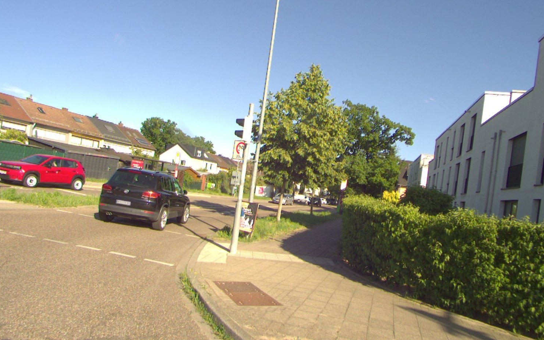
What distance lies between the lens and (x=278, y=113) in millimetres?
16422

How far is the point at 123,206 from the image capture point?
9.67m

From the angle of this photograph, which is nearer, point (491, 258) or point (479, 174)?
point (491, 258)

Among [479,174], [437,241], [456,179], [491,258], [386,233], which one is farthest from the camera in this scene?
[456,179]

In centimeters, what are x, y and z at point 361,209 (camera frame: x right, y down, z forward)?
(189, 81, 767)

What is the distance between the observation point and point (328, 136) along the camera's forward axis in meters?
16.0

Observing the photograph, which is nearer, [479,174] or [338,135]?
[338,135]

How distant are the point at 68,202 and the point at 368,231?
10.3 metres

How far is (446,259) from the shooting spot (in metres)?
5.41

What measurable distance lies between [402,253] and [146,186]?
21.9ft

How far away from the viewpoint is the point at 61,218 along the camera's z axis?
9808 mm

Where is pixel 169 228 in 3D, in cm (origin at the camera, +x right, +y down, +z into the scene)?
(-324, 179, 1149)

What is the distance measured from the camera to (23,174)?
16.4 m

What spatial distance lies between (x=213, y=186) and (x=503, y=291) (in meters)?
41.8

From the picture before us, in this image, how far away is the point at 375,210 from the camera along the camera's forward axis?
7.16 metres

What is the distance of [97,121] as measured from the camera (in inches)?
2258

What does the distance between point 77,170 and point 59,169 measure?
3.47ft

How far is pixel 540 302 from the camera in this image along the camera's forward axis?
452 cm

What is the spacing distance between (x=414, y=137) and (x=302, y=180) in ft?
121

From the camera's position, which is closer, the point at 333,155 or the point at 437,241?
the point at 437,241

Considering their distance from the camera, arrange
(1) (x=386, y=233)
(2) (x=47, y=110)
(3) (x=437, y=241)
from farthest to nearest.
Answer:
1. (2) (x=47, y=110)
2. (1) (x=386, y=233)
3. (3) (x=437, y=241)

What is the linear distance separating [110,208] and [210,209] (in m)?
12.8

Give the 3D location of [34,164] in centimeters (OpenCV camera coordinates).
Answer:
(-1108, -22, 1706)
